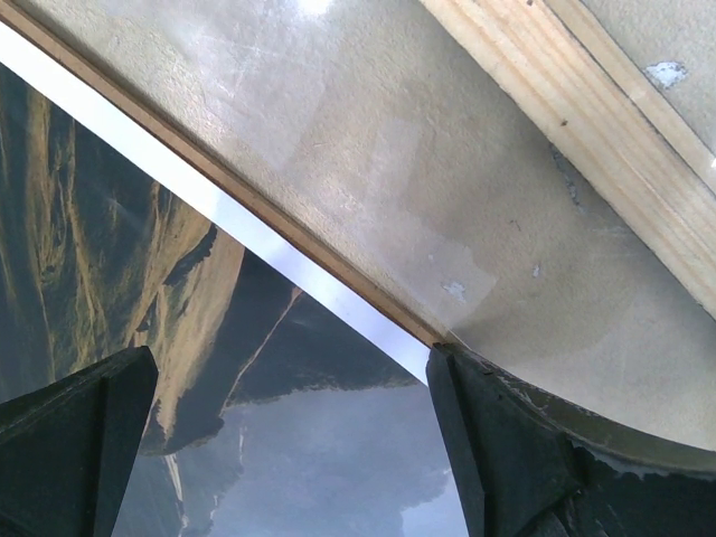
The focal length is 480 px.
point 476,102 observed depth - 4.7 inches
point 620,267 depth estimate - 5.2 inches
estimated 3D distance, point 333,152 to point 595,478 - 3.9 inches
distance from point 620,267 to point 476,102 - 2.3 inches
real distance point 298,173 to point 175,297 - 2.8 inches
